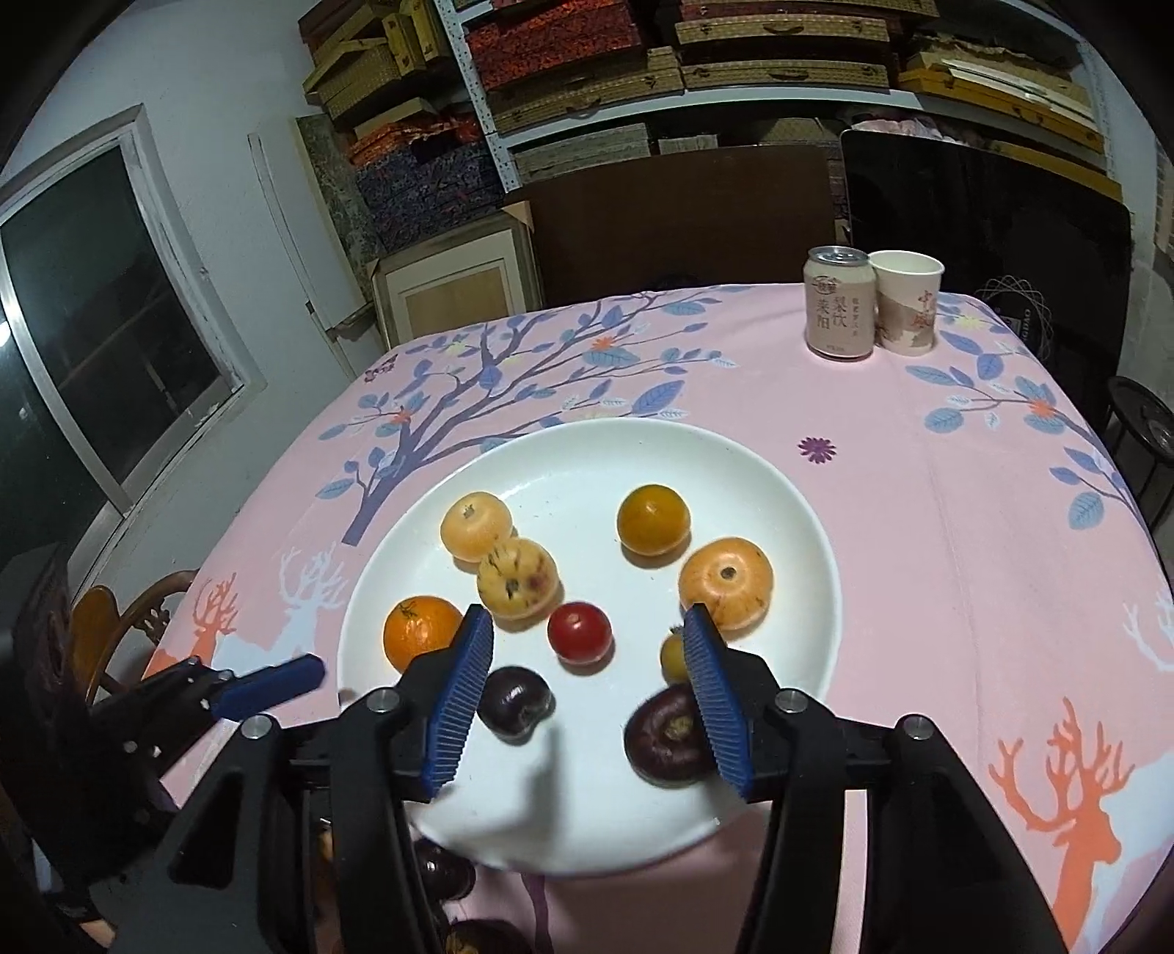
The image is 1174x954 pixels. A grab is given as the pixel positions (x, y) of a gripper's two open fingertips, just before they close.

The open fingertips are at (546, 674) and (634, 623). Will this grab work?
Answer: Yes

